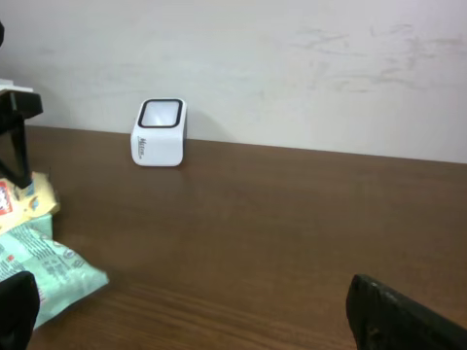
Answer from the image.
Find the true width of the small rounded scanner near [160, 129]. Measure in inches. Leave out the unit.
3.6

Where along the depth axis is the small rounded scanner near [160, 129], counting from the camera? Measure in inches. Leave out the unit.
21.1

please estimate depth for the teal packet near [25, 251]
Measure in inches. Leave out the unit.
12.0

